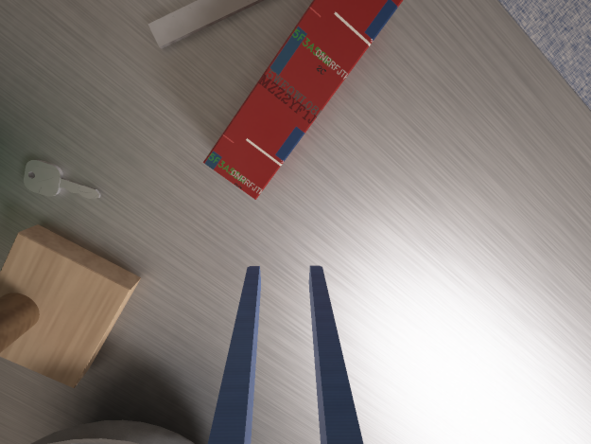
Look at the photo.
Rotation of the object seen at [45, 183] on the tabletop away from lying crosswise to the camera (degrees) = 20
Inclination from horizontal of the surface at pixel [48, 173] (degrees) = 0
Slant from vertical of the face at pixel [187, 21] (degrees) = 90
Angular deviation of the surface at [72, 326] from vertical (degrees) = 90
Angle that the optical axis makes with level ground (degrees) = 73
